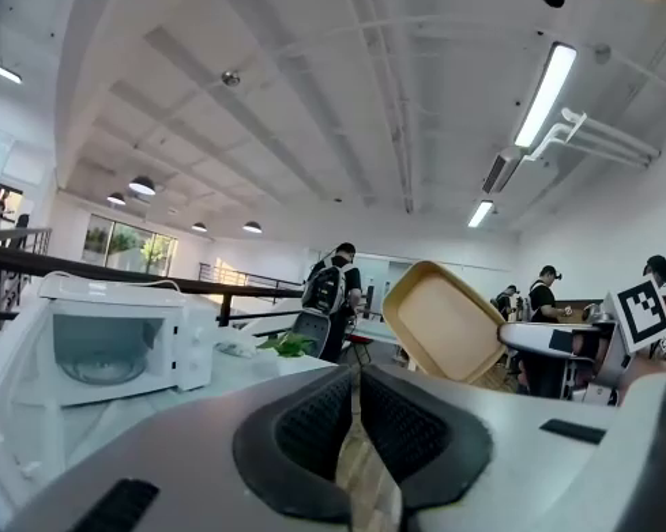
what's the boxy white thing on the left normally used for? heating up food
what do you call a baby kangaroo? a joey
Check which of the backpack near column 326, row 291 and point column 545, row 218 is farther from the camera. point column 545, row 218
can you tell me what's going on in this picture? a gripper's dark jaws are in front of a white table in a big bright room, with a microwave, a tan tray and a few people in dark clothes around.
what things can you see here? a microwave, a tan tray, some green leaves, a black and white marker, a few people, backpacks, railings and ceiling lights.
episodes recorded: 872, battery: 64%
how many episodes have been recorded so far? 872 episodes have been recorded so far.
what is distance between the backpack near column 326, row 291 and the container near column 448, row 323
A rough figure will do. roughly 1.5 metres
